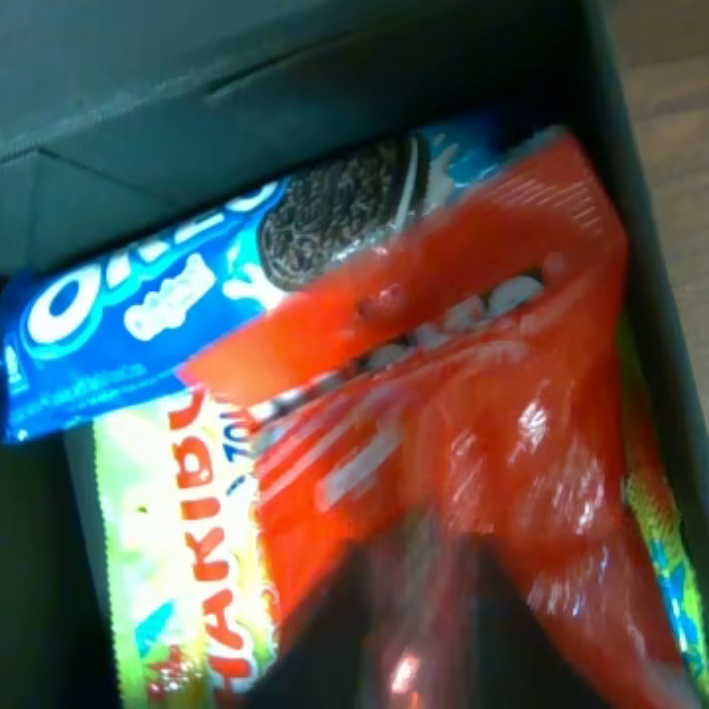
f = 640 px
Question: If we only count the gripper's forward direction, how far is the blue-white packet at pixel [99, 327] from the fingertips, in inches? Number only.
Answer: 3.5

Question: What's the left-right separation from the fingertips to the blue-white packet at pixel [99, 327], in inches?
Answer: left: 3.4

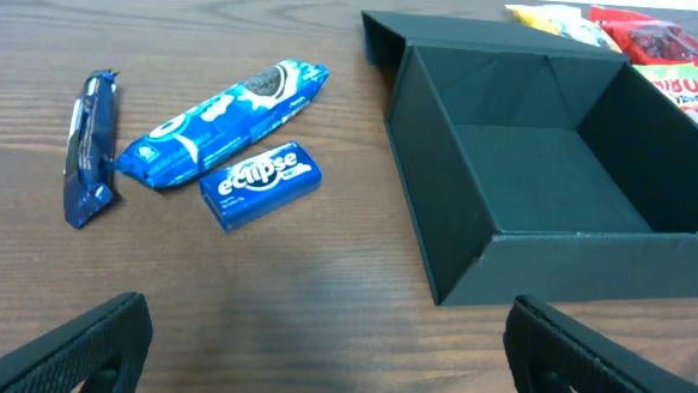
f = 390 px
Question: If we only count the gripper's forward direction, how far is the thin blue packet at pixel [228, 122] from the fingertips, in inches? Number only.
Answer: 7.8

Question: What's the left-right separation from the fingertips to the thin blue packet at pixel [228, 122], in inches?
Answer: left: 2.7

